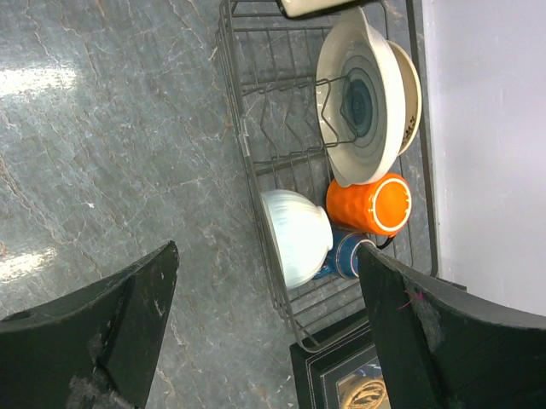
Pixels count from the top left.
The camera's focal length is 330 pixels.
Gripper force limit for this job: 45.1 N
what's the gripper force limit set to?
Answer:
The gripper force limit is 45.1 N.
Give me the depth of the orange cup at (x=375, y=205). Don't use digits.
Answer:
Forty-two centimetres.
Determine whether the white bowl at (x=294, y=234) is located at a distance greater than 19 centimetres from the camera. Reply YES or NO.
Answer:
YES.
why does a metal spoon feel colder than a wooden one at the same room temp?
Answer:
Metal conducts heat away from your hand faster than wood does.
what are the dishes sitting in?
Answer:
a wire dish rack
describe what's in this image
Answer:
A wire dish rack on a grey counter holds plates, a white bowl and a couple of mugs, with two dark gripper fingers in the foreground.
